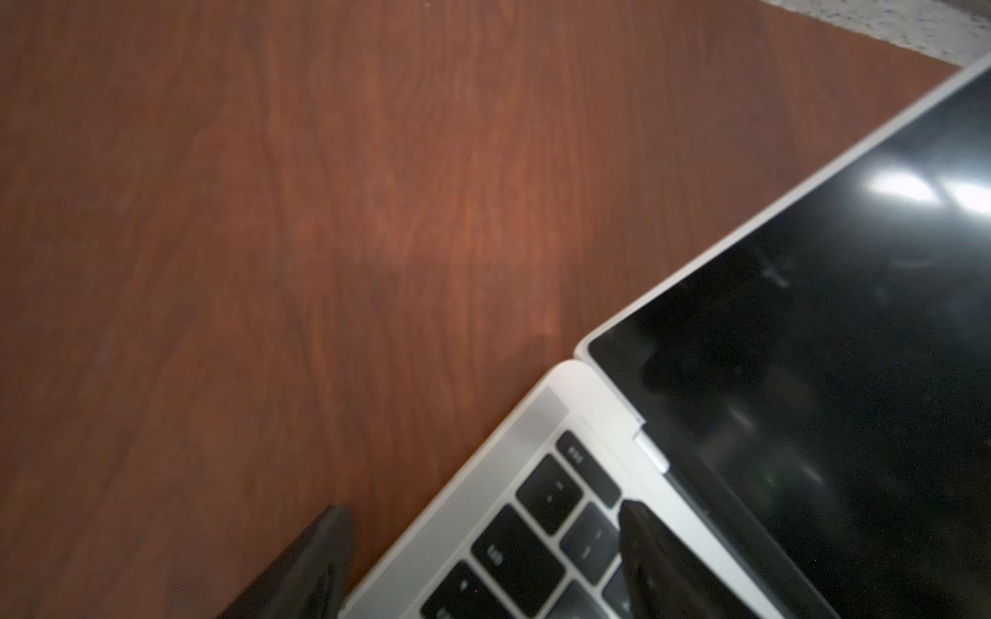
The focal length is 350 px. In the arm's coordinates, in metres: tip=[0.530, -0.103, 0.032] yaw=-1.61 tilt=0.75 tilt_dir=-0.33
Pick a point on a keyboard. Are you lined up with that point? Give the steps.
Keyboard: pixel (521, 553)
Where the gripper would land if it went straight down: (479, 498)
Gap right in the picture ≈ 0.014 m
Gap up in the picture ≈ -0.015 m
Picture right, in the arm's axes = (cos(yaw), sin(yaw)) = (cos(-1.61), sin(-1.61)) = (-0.039, -0.999)
Picture up, in the arm's axes = (-sin(yaw), cos(yaw)) = (0.999, -0.039)
Move = gap right * picture right + gap up * picture up = 0.014 * (-0.039, -0.999) + (-0.015) * (0.999, -0.039) = (-0.016, -0.013) m
New position = tip + move = (0.530, -0.103) + (-0.016, -0.013) = (0.514, -0.116) m
Length of the move = sqrt((-0.016)^2 + (-0.013)^2) = 0.021 m
Lined up (within 0.02 m)? 0.021 >= 0.02, so no
